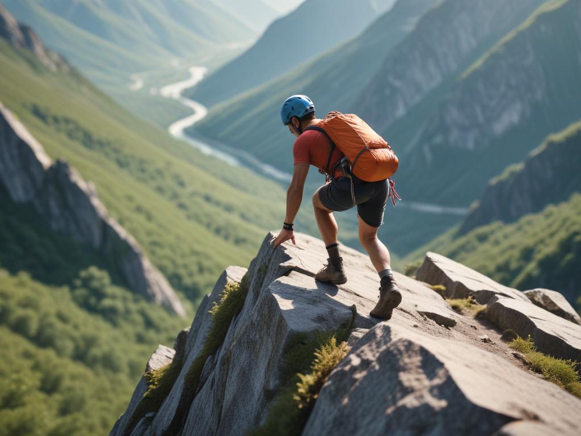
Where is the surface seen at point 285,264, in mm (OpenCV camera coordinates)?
(-124, 1067, 11203)

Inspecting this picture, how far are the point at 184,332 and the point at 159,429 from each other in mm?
4737

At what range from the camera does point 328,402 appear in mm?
6734

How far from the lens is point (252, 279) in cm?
1284

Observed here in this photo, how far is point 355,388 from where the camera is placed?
651 centimetres

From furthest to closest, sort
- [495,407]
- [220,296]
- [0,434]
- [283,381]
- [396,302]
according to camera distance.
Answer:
[0,434], [220,296], [396,302], [283,381], [495,407]

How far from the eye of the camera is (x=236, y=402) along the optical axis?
9181mm

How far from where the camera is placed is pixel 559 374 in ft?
31.5

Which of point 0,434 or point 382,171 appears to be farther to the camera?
point 0,434

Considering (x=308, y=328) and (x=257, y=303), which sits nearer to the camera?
(x=308, y=328)

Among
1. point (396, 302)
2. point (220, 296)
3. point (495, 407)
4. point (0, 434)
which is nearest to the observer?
point (495, 407)

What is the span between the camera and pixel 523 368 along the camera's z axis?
10.1 meters

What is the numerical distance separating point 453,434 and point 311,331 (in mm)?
3640

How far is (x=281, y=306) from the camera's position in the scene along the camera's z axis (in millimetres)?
8969

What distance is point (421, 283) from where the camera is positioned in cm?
1568

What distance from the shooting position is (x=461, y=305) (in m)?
14.1

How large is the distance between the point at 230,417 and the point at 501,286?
11421 mm

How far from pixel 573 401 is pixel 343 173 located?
538 cm

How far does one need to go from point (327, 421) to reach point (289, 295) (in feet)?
11.1

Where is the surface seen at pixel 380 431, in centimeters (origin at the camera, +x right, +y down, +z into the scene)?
(104, 245, 566)

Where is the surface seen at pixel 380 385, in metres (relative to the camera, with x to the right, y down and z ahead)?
(1.15, 2.13, 6.24)

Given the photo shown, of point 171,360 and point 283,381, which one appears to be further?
point 171,360

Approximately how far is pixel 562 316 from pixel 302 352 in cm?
1129
